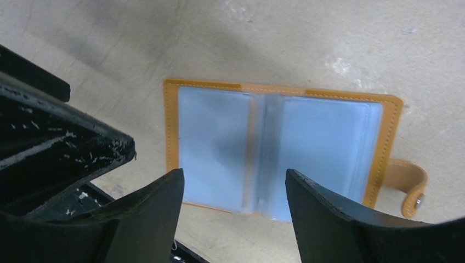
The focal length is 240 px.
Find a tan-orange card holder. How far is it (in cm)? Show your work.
Location: (249, 131)
Edges: (166, 145), (410, 163)
Apparent size = √((410 - 166)² + (163 - 145)²) = 245 px
Actual size ≈ 17.4 cm
Depth = focal length · actual size / apparent size = 240 · 17.4 / 245 = 17.0 cm
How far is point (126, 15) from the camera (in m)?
0.17
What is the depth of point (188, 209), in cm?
21.1
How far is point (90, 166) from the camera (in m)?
0.10
